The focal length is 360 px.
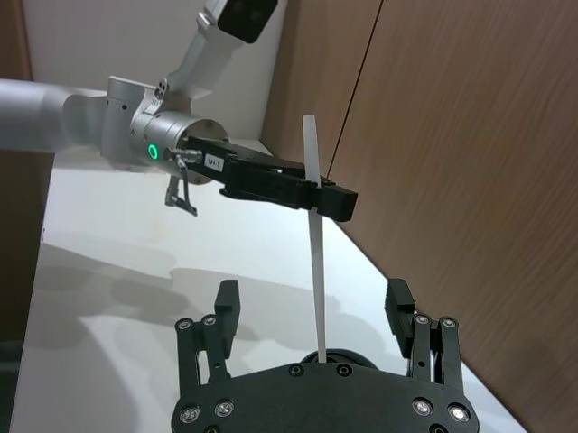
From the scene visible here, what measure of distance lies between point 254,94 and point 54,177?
0.540 meters

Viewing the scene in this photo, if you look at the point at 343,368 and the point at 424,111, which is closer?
the point at 343,368

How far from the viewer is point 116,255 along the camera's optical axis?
513 mm

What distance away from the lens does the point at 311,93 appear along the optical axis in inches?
31.53

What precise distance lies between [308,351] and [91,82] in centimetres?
76.6

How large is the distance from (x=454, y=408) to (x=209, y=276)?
45.3 cm

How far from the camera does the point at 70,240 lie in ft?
1.694

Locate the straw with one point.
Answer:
(316, 261)

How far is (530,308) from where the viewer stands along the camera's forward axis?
15.99 inches

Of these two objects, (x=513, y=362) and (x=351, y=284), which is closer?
(x=513, y=362)

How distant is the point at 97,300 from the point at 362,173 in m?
0.471

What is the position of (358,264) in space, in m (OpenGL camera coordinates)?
(0.123, -0.088, -0.639)

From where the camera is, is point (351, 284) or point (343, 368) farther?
point (351, 284)

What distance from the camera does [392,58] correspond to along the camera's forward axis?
57.4 centimetres

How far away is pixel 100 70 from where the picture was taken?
805 mm

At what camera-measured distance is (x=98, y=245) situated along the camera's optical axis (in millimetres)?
522

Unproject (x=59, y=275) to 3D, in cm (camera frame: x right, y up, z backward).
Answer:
(-29.8, -7.7, -45.7)

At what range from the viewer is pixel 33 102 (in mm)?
348
